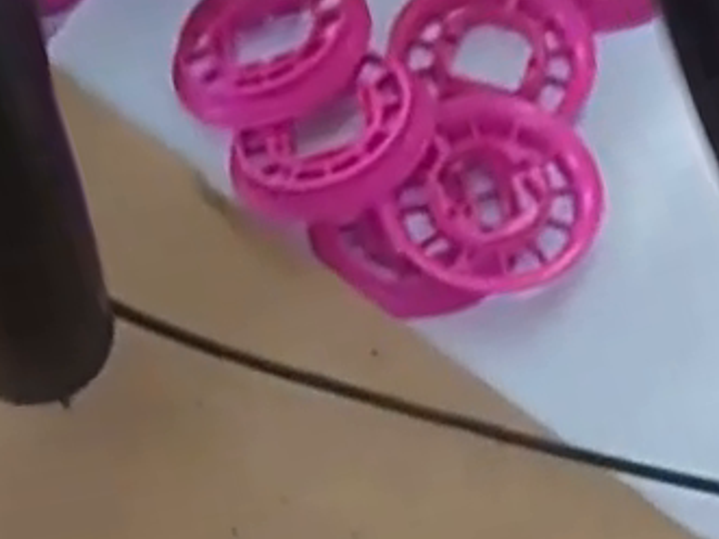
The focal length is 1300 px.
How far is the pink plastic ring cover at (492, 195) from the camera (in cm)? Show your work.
Endpoints: (420, 164), (587, 254)
True span ~ 4.9 cm
Span in pixels = sqrt((587 - 420)**2 + (254 - 164)**2) = 190 px
Depth = focal length * true span / span in pixels = 1300 * 4.9 / 190 = 33.5 cm
